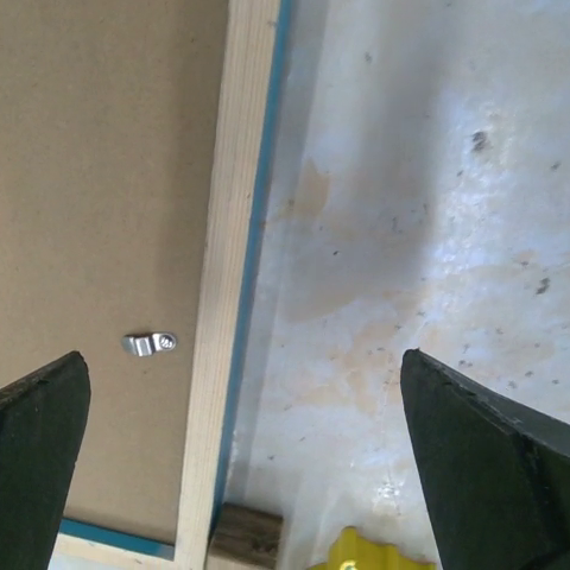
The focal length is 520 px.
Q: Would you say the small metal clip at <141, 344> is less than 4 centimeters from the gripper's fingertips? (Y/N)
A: N
